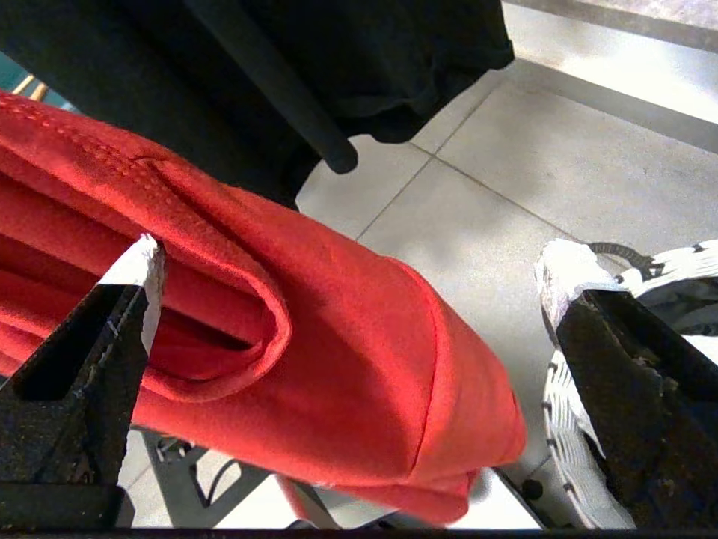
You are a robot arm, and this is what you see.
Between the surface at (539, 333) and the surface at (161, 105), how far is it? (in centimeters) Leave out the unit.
72.7
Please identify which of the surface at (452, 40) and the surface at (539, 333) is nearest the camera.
surface at (452, 40)
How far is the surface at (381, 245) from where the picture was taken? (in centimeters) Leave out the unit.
114.7
